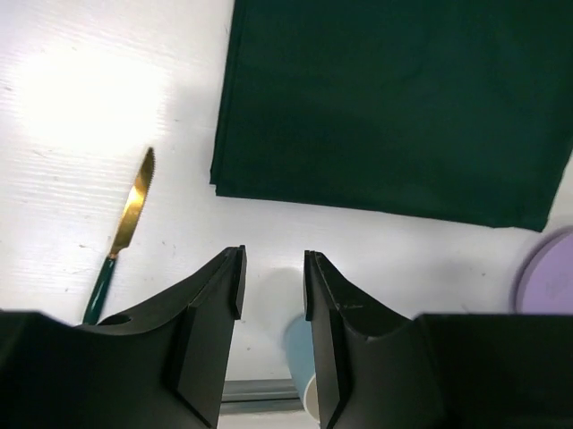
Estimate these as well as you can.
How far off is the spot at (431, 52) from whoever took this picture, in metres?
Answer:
0.384
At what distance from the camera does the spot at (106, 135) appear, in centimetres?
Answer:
32.2
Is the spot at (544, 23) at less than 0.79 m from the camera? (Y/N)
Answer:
Y.
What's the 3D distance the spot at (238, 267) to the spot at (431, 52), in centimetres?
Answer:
36.2
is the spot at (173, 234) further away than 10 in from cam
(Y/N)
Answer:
Y.
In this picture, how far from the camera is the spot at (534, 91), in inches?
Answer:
17.2
